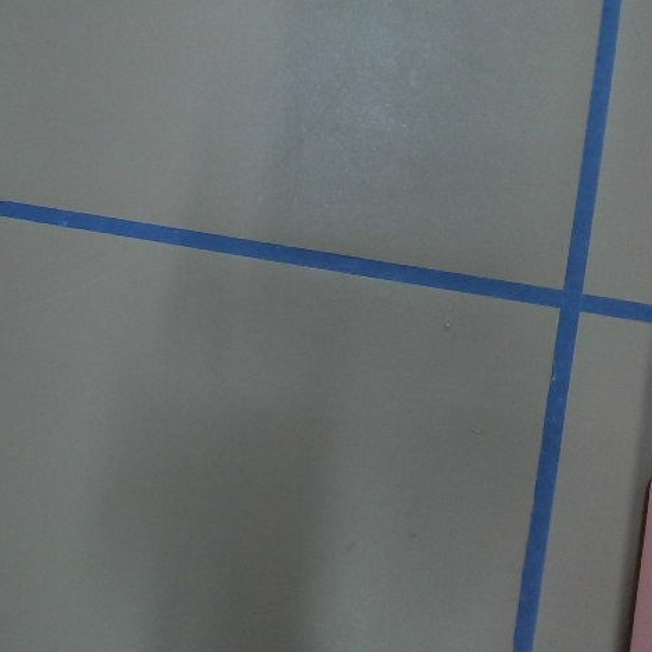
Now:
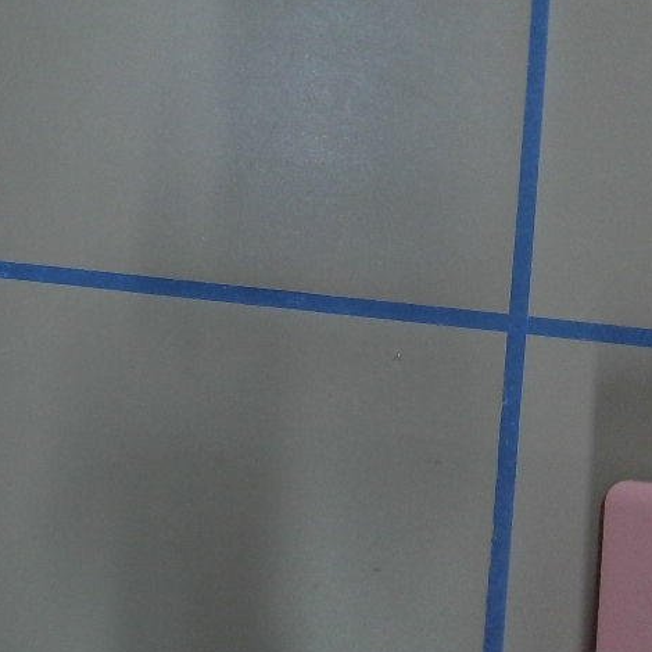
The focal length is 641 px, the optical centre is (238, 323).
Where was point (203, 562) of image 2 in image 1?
[240, 514]
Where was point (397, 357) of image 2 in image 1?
[446, 326]
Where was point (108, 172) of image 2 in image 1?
[171, 129]
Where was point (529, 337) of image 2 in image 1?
[582, 315]
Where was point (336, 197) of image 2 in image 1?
[395, 165]
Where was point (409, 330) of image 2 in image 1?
[461, 300]
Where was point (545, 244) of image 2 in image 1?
[605, 223]
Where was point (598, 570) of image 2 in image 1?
[640, 553]
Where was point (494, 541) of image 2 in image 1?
[534, 516]
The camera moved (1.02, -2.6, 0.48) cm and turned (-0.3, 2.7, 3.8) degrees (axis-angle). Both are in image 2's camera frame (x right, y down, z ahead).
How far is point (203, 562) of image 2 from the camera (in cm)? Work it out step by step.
Same point in image 1: (240, 514)
Lens distortion: small
Without the rotation = (240, 514) rotated by (0.3, -2.7, -3.8) degrees = (222, 511)
Disparity in y = 511 - 562 = -51 px
Pixels from centre = 511 - 323 = 188 px
Depth = (focal length * move down - pixels from centre * move ahead) / disparity = (641 * (-2.6) - 188 * 0.48) / (-51) = (-1666.6 - 90.24) / (-51) = -1756.84 / (-51) = 34.4 cm
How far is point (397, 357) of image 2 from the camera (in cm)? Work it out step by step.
Same point in image 1: (446, 326)
Lens distortion: small
Without the rotation = (446, 326) rotated by (0.3, -2.7, -3.8) degrees = (413, 310)
Disparity in y = 310 - 357 = -47 px
Pixels from centre = 310 - 323 = -13 px
Depth = (focal length * move down - pixels from centre * move ahead) / disparity = (641 * (-2.6) - (-13) * 0.48) / (-47) = (-1666.6 - (-6.24)) / (-47) = -1660.36 / (-47) = 35.3 cm
